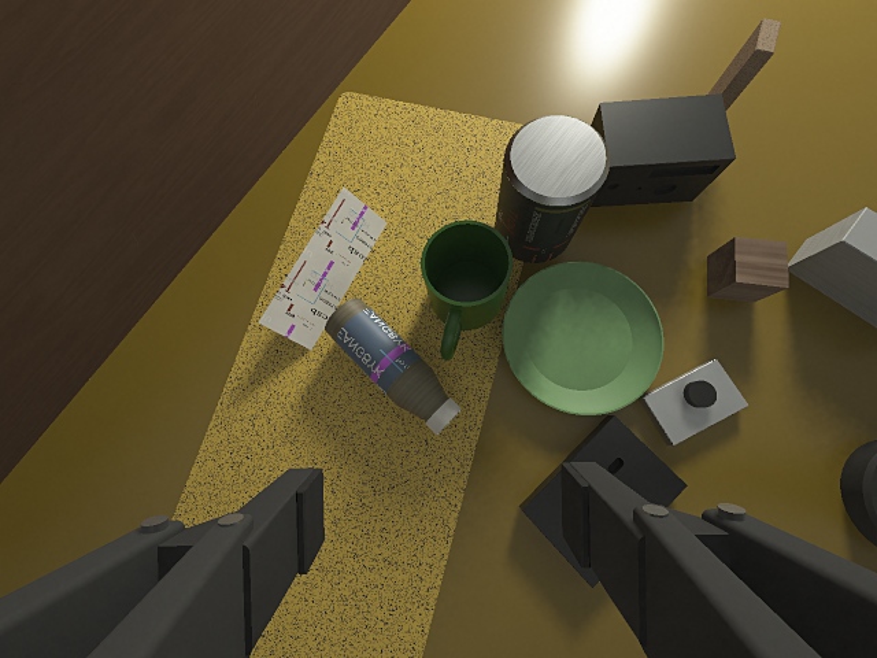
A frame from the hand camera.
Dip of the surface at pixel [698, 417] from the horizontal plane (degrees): 0
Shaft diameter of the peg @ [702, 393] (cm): 2.2
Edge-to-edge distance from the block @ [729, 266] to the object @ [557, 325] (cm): 5.7
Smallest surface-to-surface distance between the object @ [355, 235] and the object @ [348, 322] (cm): 1.6
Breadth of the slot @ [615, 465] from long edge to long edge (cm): 0.7
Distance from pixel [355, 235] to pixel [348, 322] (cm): 9.9
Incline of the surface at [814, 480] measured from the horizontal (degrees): 0
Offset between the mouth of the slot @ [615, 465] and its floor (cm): 0.9
